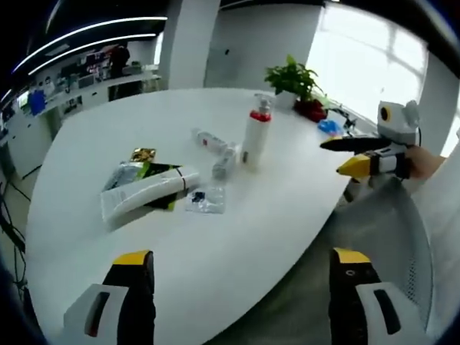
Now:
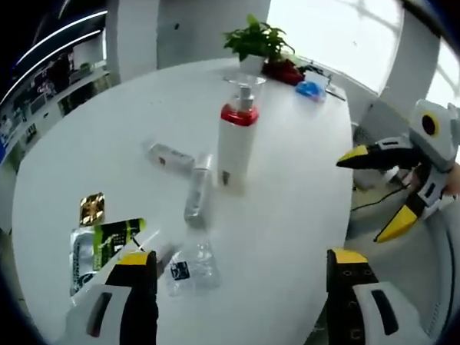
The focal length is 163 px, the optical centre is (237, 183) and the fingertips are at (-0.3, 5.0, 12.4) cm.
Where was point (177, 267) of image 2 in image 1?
[197, 195]
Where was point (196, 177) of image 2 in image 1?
[226, 153]
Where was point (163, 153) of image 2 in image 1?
[206, 137]
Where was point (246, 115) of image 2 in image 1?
[263, 116]
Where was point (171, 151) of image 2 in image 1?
[213, 137]
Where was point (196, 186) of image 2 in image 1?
[226, 156]
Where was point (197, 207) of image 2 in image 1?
[224, 164]
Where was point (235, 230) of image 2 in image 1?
[244, 187]
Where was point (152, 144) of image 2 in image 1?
[199, 131]
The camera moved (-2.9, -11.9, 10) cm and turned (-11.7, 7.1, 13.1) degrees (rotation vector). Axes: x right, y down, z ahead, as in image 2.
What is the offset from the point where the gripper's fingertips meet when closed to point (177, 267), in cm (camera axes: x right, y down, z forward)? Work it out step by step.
In image 1: (197, 195)
Lens distortion: too large to triangulate
Depth ~ 17.1 cm
Right of the camera ~ -7.4 cm
Down from the camera ~ 10.4 cm
From the fingertips = (right, down, depth) - fingertips = (-7.4, 10.4, 17.1) - (-0.3, 5.0, 12.4) = (-7.1, 5.4, 4.7) cm
Between the fingers? no
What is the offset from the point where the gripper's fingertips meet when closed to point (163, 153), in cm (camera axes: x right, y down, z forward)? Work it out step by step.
In image 1: (206, 137)
Lens distortion: small
Corrected for the turn = (206, 137) rotated by (11.7, -7.1, -13.1) degrees = (166, 108)
Shift in y = 108 - 153 = -45 px
Pixels from centre = 108 - 183 = -75 px
Depth = (focal length * move down - pixels from centre * move ahead) / shift = (163 * (-11.9) - (-75) * 10) / (-45) = (-1939.7 - (-750)) / (-45) = -1189.7 / (-45) = 26.4 cm
Right of the camera ~ -13.1 cm
Down from the camera ~ -5.3 cm
From the fingertips = (right, down, depth) - fingertips = (-13.1, -5.3, 26.4) - (-0.3, 5.0, 12.4) = (-12.8, -10.3, 14.0) cm
Between the fingers? no
